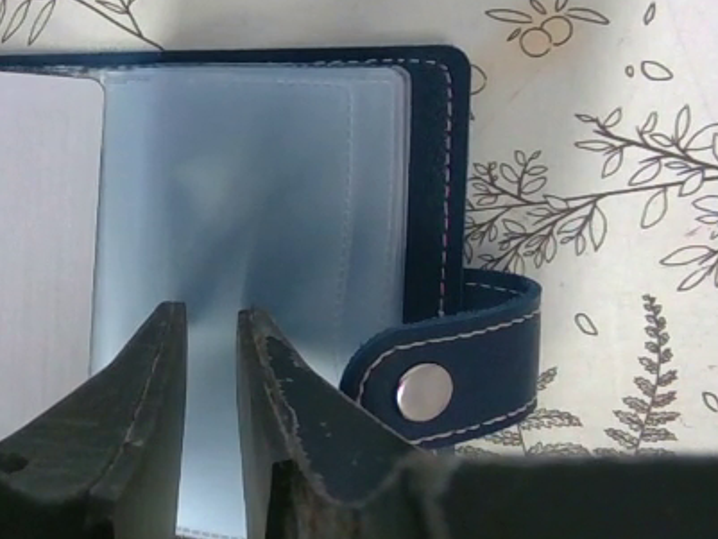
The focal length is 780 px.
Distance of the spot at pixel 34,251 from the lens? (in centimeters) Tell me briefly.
Approximately 14.6 centimetres.
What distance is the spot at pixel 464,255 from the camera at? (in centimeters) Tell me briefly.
The depth is 15.2 centimetres.
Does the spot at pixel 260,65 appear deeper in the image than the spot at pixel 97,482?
yes
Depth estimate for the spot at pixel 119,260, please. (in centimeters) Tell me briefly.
It's roughly 14.8 centimetres from the lens.
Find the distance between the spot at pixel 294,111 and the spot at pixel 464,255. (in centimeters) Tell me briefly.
Just about 4.2 centimetres.
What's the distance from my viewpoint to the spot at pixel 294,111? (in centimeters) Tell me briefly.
It's 14.0 centimetres away.
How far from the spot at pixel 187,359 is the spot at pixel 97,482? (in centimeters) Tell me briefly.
Estimated: 7.5 centimetres.
